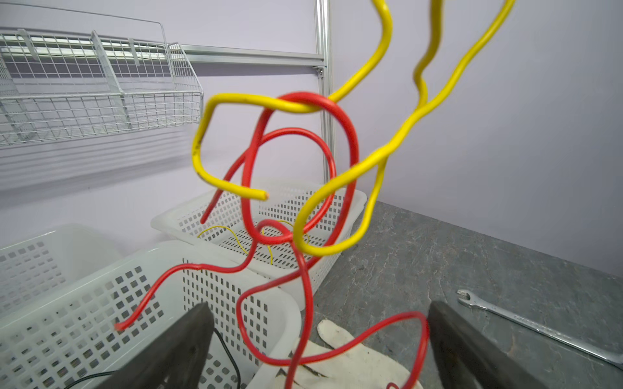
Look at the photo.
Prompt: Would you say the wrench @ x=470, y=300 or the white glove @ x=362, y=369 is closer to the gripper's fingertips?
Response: The white glove

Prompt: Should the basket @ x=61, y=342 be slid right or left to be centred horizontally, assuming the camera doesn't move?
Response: Right

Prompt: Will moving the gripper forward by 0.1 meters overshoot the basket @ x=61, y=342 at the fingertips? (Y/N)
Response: Y

